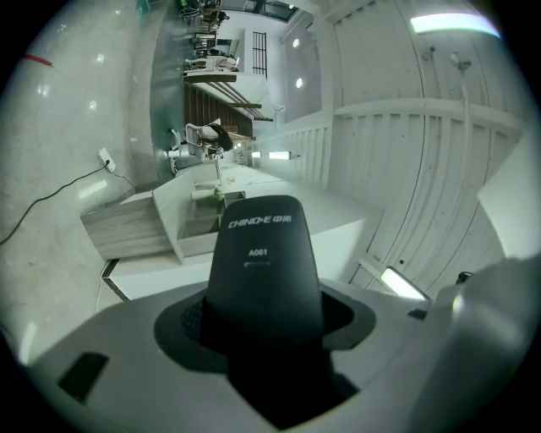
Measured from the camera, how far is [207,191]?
1256 mm

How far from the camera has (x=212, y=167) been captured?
1.955 meters

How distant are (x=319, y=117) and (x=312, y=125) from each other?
323 mm

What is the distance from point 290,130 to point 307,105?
8.905 feet

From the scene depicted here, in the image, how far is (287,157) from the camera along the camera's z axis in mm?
2631

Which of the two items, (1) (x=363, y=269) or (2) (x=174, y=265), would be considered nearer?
(2) (x=174, y=265)

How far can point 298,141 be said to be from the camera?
2702mm

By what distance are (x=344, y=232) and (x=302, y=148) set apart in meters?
2.303

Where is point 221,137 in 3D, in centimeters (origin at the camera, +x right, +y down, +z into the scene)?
(-73.9, -122.6, 171.6)

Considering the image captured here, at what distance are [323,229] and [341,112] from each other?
1697mm

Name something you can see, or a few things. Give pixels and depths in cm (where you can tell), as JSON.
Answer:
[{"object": "telephone", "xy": [262, 271]}, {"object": "long grey table", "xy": [325, 210], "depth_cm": 136.0}]

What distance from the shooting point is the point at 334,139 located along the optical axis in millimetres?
1640

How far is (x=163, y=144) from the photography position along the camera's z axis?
1316 millimetres

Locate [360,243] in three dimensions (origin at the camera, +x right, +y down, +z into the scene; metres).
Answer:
(1.177, 0.351, 1.423)

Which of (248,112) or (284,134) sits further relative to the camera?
(248,112)

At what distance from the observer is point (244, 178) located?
3.142 m

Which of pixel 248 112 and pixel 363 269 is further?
pixel 248 112

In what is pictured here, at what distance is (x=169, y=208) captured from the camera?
630 mm
